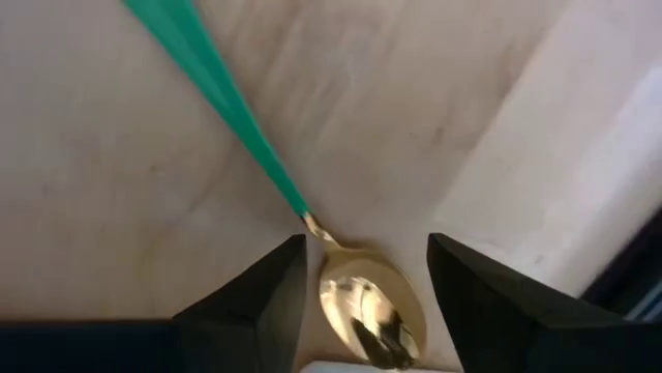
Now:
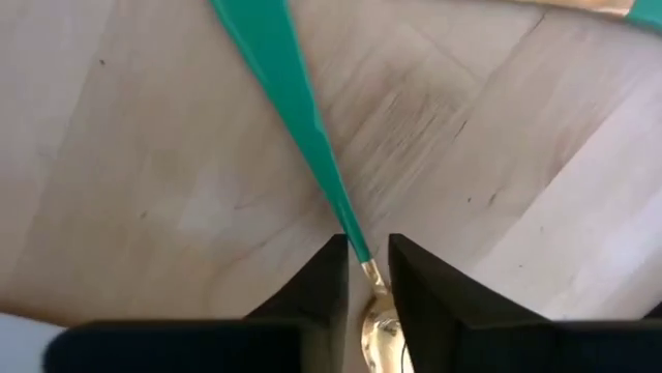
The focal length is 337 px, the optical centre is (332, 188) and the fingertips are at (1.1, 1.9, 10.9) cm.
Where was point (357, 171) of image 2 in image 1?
[278, 118]
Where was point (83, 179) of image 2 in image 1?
out of view
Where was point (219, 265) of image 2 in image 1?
[149, 237]
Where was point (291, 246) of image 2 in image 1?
[225, 206]
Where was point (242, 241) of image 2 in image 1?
[166, 207]
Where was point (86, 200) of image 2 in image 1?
out of view
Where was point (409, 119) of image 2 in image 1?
[325, 47]
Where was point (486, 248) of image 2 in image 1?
[443, 188]
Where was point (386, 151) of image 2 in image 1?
[306, 88]
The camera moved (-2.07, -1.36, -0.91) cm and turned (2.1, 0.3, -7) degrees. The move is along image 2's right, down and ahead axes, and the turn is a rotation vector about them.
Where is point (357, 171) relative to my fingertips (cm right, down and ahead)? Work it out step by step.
In image 1: (278, 118)
Lens distortion: small
Without the rotation = (278, 118) rotated by (-2.1, -0.3, 7) degrees = (285, 125)
Parallax in x = 285 - 357 = -72 px
Pixels from centre = 285 - 332 = -47 px
Depth = (focal length * move right - pixels from centre * move ahead) / parallax = (337 * (-2.07) - (-47) * (-0.91)) / (-72) = (-697.59 - 42.77) / (-72) = -740.36 / (-72) = 10.3 cm
Right of the camera = (x - centre x) * depth / focal length = (357 - 332) * 10.3 / 337 = 0.8 cm
Down from the camera = (y - centre y) * depth / focal length = (171 - 188) * 10.3 / 337 = -0.5 cm
From the fingertips = (right, down, depth) - fingertips = (0.8, -0.5, 10.3) - (1.1, 1.9, 10.9) = (-0.3, -2.4, -0.6) cm
Between the fingers? no
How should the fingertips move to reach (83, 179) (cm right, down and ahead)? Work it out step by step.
In image 1: out of view, so can't triangulate
Estimated depth: about 9.0 cm
Right of the camera = (x - centre x) * depth / focal length = (83 - 332) * 9.0 / 337 = -6.6 cm
Down from the camera = (y - centre y) * depth / focal length = (179 - 188) * 9.0 / 337 = -0.2 cm
From the fingertips = (right, down, depth) - fingertips = (-6.6, -0.2, 9.0) - (1.1, 1.9, 10.9) = (-7.7, -2.1, -1.9) cm
Between the fingers? no
